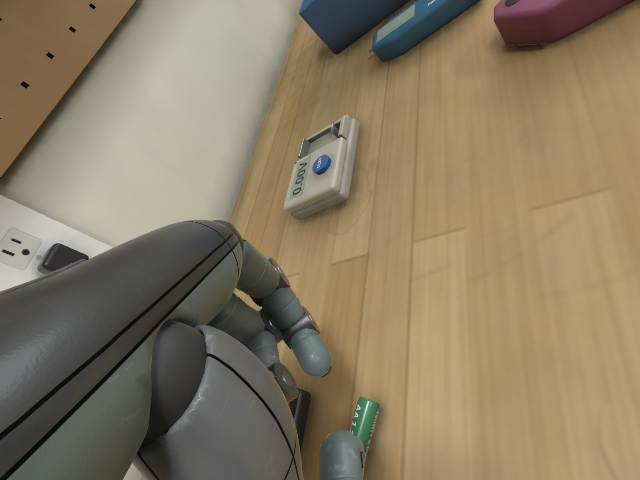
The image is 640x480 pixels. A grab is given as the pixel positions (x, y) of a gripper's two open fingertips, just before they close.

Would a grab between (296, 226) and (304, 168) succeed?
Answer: Yes

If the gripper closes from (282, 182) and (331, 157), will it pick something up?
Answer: No

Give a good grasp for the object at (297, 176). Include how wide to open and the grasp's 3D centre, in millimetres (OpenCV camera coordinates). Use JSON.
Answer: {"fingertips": [[291, 218], [351, 195]], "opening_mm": 86, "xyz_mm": [-1, -33, 394]}

